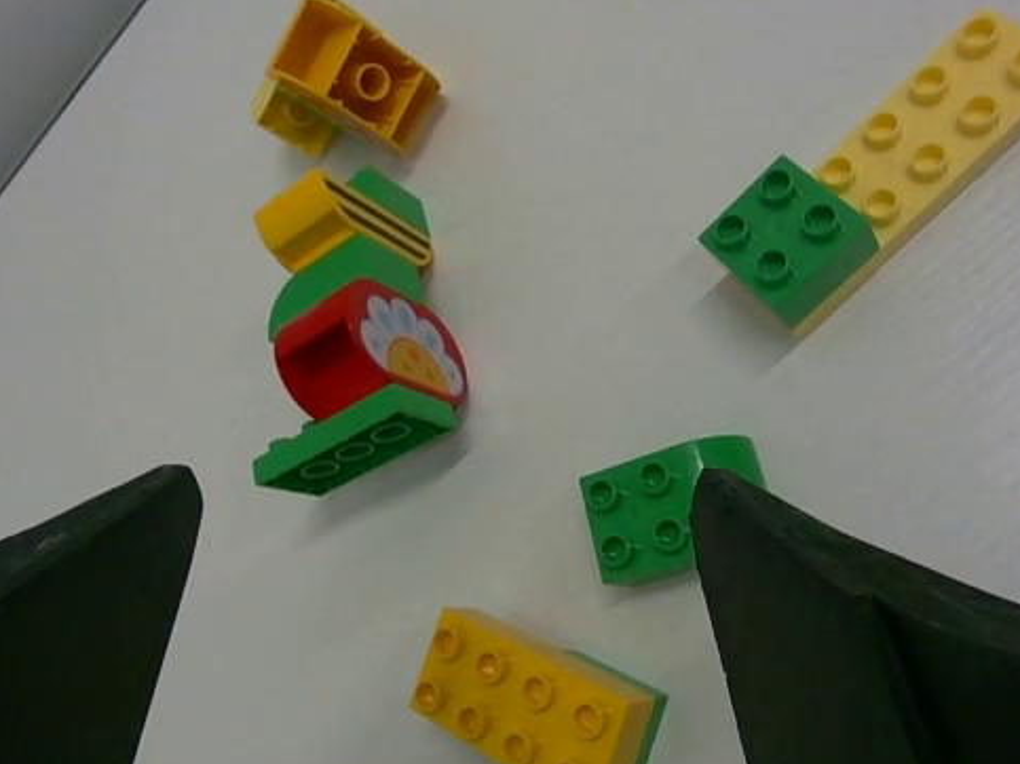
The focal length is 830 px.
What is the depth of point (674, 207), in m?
0.27
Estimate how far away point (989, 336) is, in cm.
20.7
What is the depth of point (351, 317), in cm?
24.9
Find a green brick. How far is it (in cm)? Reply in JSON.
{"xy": [792, 241], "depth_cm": 21.3}
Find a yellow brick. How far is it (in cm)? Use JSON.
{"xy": [539, 710], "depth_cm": 21.7}
